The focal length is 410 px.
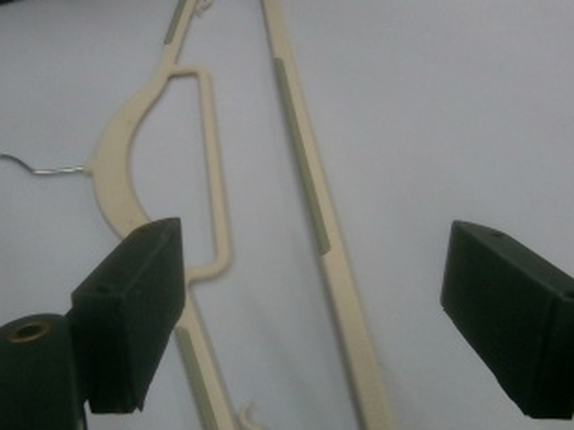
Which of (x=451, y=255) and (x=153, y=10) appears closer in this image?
(x=451, y=255)

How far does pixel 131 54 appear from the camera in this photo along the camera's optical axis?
0.900 feet

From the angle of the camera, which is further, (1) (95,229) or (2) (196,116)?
(2) (196,116)

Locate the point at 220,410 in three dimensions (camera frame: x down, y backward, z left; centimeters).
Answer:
(8.0, -16.4, 2.7)

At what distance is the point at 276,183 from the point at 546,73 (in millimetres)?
216

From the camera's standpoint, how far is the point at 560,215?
0.746 feet

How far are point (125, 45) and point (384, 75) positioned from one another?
0.594 ft

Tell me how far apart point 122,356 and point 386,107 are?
23.6 cm

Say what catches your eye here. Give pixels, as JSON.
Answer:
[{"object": "flat hanger", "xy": [209, 133]}]

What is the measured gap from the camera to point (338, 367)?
17.9 cm

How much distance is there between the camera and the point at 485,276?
0.087 m

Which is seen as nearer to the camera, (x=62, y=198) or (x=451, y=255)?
(x=451, y=255)

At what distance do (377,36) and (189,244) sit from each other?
211 millimetres

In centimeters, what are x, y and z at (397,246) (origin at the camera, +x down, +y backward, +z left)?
(1.6, -21.2, -5.7)

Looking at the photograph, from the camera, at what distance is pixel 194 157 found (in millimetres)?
234

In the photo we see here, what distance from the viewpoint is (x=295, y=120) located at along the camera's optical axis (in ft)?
0.812

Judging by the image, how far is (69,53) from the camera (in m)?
0.272

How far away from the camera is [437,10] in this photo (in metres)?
0.321
